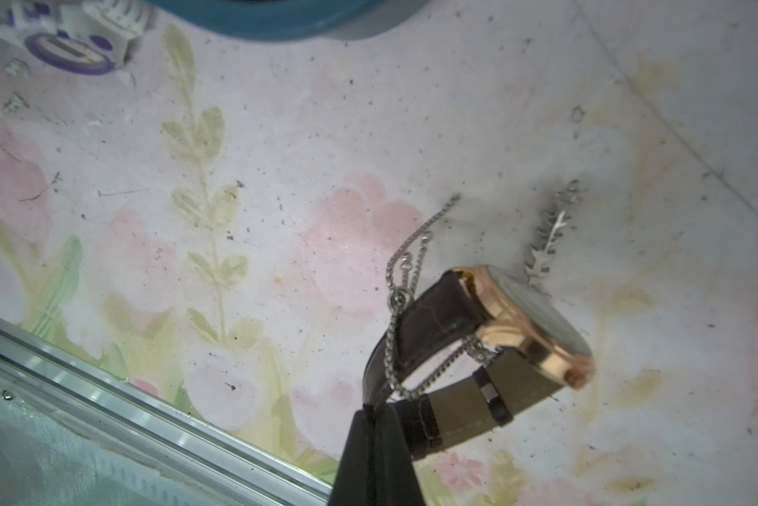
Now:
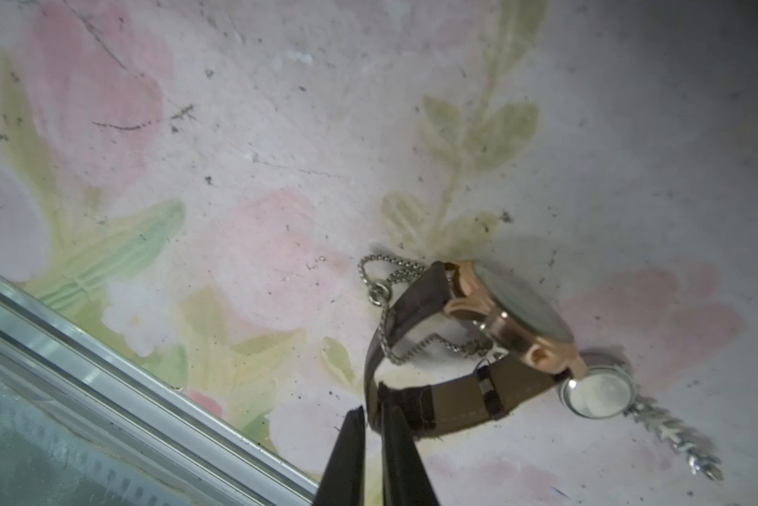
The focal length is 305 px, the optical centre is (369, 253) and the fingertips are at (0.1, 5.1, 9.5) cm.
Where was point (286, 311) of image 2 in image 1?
[158, 296]
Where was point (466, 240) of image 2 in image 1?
[227, 208]
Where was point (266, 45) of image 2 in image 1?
[77, 122]
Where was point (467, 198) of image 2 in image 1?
[213, 178]
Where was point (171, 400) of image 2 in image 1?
[125, 390]
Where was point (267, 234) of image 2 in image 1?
[125, 243]
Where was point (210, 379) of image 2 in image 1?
[140, 365]
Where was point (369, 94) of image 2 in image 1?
[135, 132]
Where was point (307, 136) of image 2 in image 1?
[117, 169]
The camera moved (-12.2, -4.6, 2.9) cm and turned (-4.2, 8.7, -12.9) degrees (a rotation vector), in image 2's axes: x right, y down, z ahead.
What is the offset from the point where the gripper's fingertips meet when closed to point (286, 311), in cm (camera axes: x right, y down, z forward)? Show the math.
In image 1: (158, 296)
Lens distortion: small
Without the rotation = (158, 296) rotated by (4.2, -8.7, 12.9) degrees = (79, 218)
Parallax in x = 79 - 286 = -207 px
Pixels from centre = 79 - 369 = -290 px
Depth = (focal length * move right - pixels from centre * move ahead) / parallax = (305 * (-12.2) - (-290) * 2.9) / (-207) = (-3721 - (-841)) / (-207) = -2880 / (-207) = 13.9 cm
Right of the camera = (x - centre x) * depth / focal length = (286 - 369) * 13.9 / 305 = -3.8 cm
Down from the camera = (y - centre y) * depth / focal length = (311 - 253) * 13.9 / 305 = 2.6 cm
From the fingertips = (right, down, depth) - fingertips = (-3.8, 2.6, 13.9) - (0.1, 5.1, 9.5) = (-3.9, -2.5, 4.4) cm
Between the fingers? no
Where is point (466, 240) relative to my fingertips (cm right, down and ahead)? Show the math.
In image 1: (227, 208)
Lens distortion: small
Without the rotation = (227, 208) rotated by (4.2, -8.7, 12.9) degrees = (181, 140)
Parallax in x = 181 - 466 = -285 px
Pixels from centre = 181 - 369 = -188 px
Depth = (focal length * move right - pixels from centre * move ahead) / parallax = (305 * (-12.2) - (-188) * 2.9) / (-285) = (-3721 - (-545.2)) / (-285) = -3175.8 / (-285) = 11.1 cm
Right of the camera = (x - centre x) * depth / focal length = (466 - 369) * 11.1 / 305 = 3.5 cm
Down from the camera = (y - centre y) * depth / focal length = (240 - 253) * 11.1 / 305 = -0.5 cm
From the fingertips = (right, down, depth) - fingertips = (3.5, -0.5, 11.1) - (0.1, 5.1, 9.5) = (3.4, -5.6, 1.6) cm
Between the fingers? no
